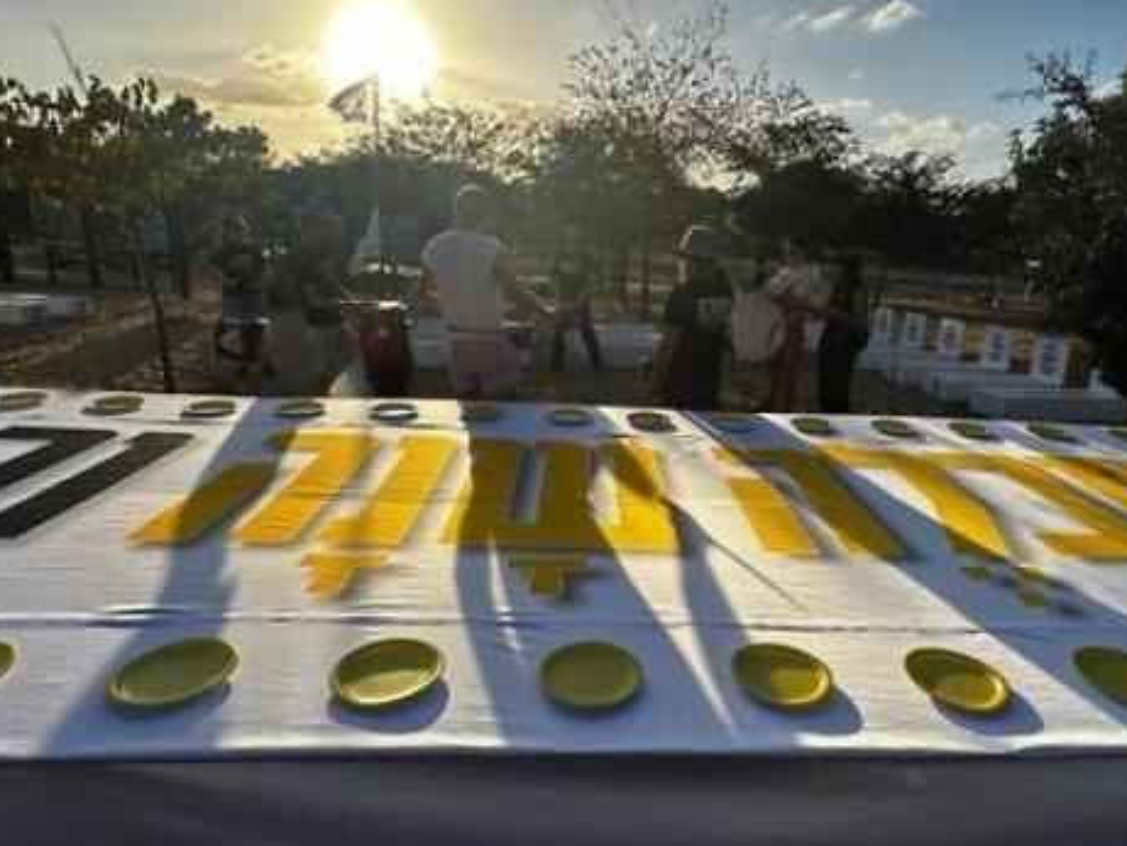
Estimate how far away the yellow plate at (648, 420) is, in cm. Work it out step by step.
Edges: (625, 420), (673, 422)
Real span ≈ 18.4 cm
Span in the image = √((673 − 625)² + (422 − 420)²) = 48 px
Focal length ≈ 810 px
Depth = focal length × real span / span in the image = 810 × 18.4 / 48 = 310.5 cm
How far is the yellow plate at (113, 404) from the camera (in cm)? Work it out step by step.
Edges: (87, 404), (143, 404)
Real span ≈ 20.4 cm
Span in the image = 143 − 87 = 56 px
Depth = focal length × real span / span in the image = 810 × 20.4 / 56 = 295.1 cm
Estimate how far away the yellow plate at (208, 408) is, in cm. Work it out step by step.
Edges: (182, 409), (236, 407)
Real span ≈ 20.0 cm
Span in the image = √((236 − 182)² + (409 − 407)²) = 54 px
Depth = focal length × real span / span in the image = 810 × 20.0 / 54 = 300.0 cm
